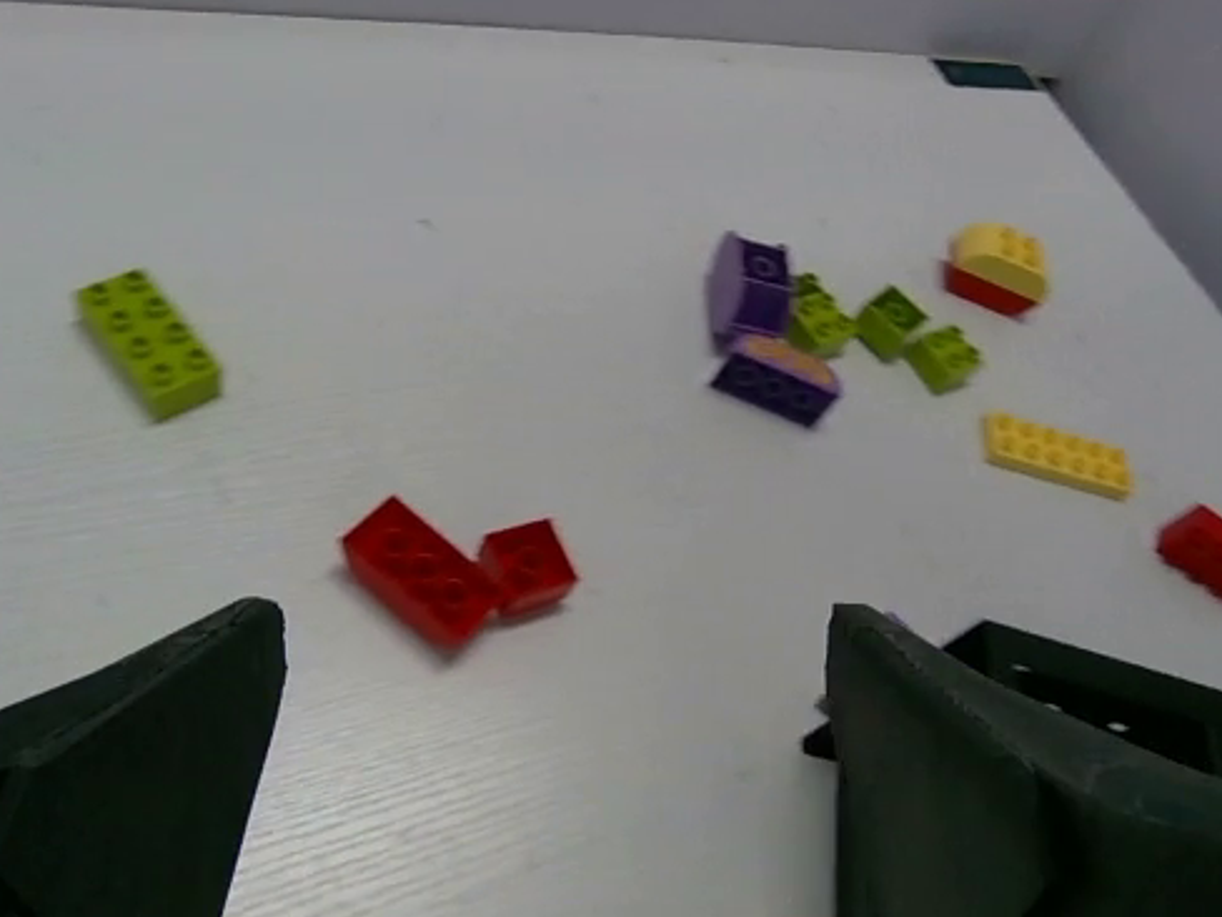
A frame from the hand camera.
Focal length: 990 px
If the robot exchanged the positions of the purple brick located at (767, 372) and the lime brick located at (171, 372), would the lime brick located at (171, 372) appear on the right or left of the purple brick located at (767, 372)? right
As a diptych made by cutting this image in two, which panel shows the lime brick located at (171, 372), right or left? left
